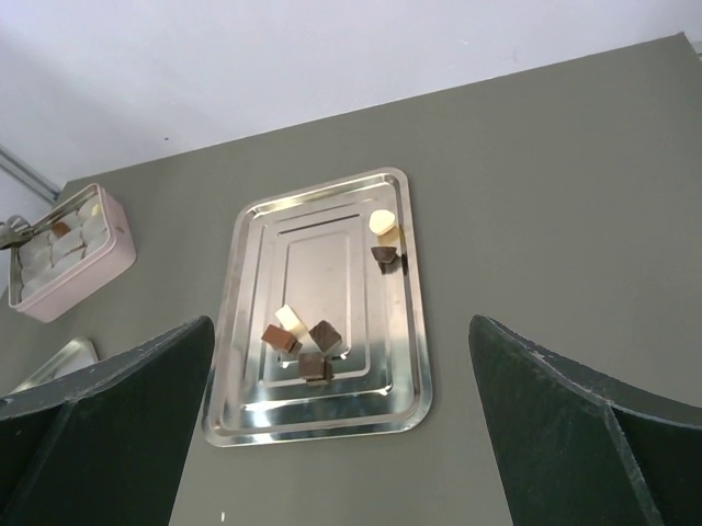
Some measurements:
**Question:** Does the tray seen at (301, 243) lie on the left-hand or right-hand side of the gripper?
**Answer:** The tray seen at (301, 243) lies to the gripper's left.

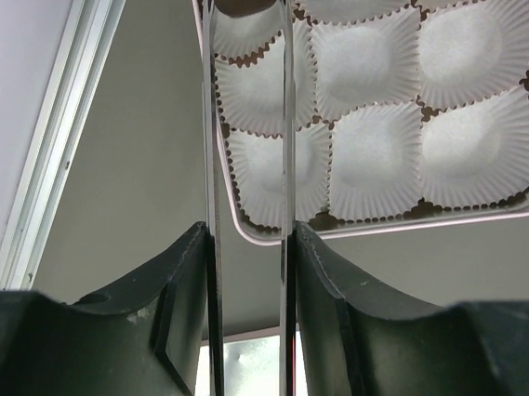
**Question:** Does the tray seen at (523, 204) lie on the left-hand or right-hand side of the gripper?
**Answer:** The tray seen at (523, 204) lies to the gripper's right.

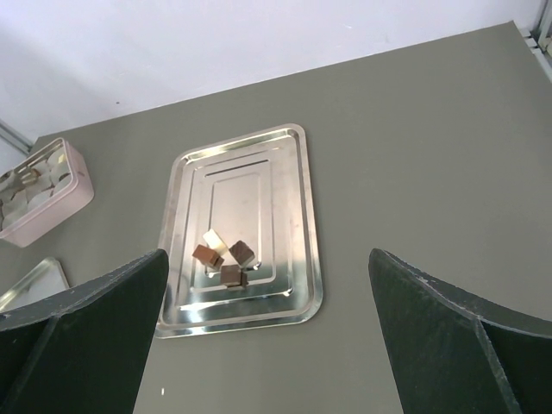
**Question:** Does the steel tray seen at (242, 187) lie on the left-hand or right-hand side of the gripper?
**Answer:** The steel tray seen at (242, 187) lies to the gripper's left.

